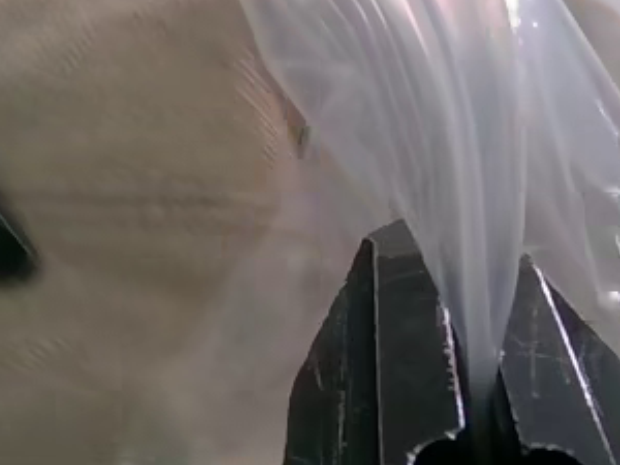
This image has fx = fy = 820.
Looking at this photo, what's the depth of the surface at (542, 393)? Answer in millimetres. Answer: 68
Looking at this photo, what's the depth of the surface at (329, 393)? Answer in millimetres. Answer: 71
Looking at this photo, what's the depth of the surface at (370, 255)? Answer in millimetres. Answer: 86
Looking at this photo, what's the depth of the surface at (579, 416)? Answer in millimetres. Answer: 67
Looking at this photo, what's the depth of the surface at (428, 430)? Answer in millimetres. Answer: 65
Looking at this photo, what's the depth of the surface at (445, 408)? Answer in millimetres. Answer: 67
